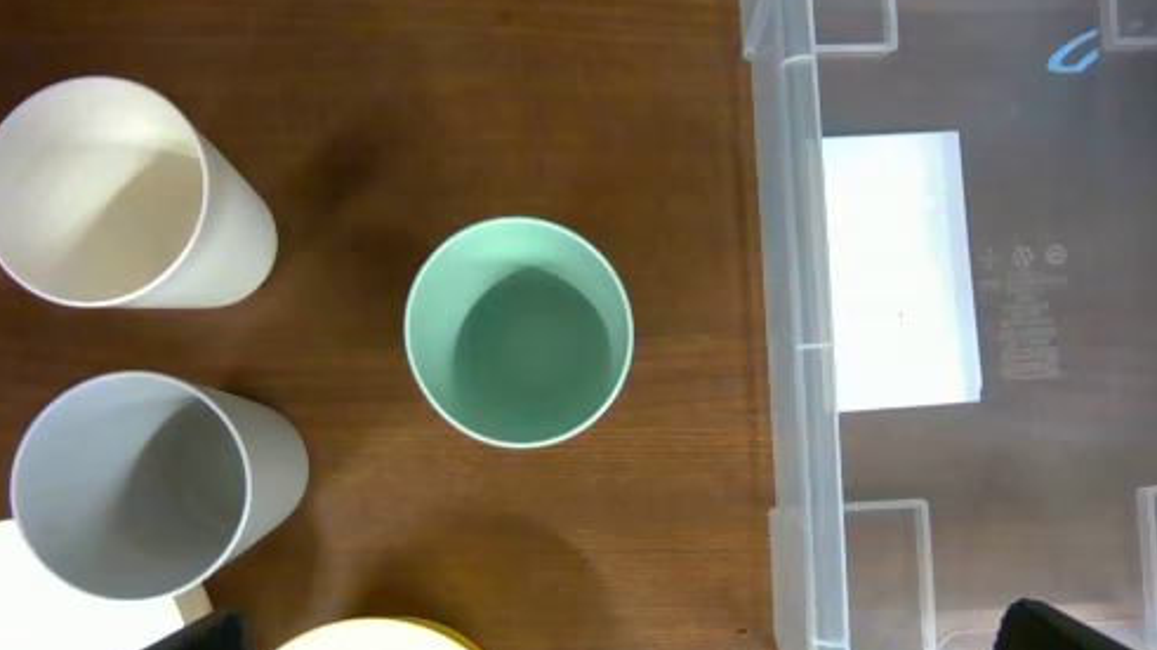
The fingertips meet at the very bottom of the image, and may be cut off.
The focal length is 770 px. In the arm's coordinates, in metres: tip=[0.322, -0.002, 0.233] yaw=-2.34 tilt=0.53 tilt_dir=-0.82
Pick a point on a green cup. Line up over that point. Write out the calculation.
Green cup: pixel (517, 314)
Where the gripper would land: (615, 492)
Offset right in the picture ≈ -0.043 m
Offset up in the picture ≈ 0.078 m
Picture right, in the arm's axes = (cos(yaw), sin(yaw)) = (cos(-2.34), sin(-2.34)) = (-0.696, -0.718)
Picture up, in the arm's axes = (-sin(yaw), cos(yaw)) = (0.718, -0.696)
Move = offset right × picture right + offset up × picture up = -0.043 × (-0.696, -0.718) + 0.078 × (0.718, -0.696) = (0.086, -0.023) m
Goal = tip + move = (0.322, -0.002) + (0.086, -0.023) = (0.408, -0.025) m
Length of the move = √(0.086² + (-0.023)²) = 0.089 m
Lined up before moving (within 0.02 m)? 0.089 ≥ 0.02, so no
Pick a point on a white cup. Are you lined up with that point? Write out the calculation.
White cup: pixel (123, 217)
Where the gripper would land: (615, 492)
Offset right in the picture ≈ -0.203 m
Offset up in the picture ≈ 0.113 m
Picture right, in the arm's axes = (cos(yaw), sin(yaw)) = (cos(-2.34), sin(-2.34)) = (-0.696, -0.718)
Picture up, in the arm's axes = (-sin(yaw), cos(yaw)) = (0.718, -0.696)
Move = offset right × picture right + offset up × picture up = -0.203 × (-0.696, -0.718) + 0.113 × (0.718, -0.696) = (0.222, 0.067) m
Goal = tip + move = (0.322, -0.002) + (0.222, 0.067) = (0.544, 0.065) m
Length of the move = √(0.222² + 0.067²) = 0.232 m
Lined up (within 0.02 m)? 0.232 ≥ 0.02, so no
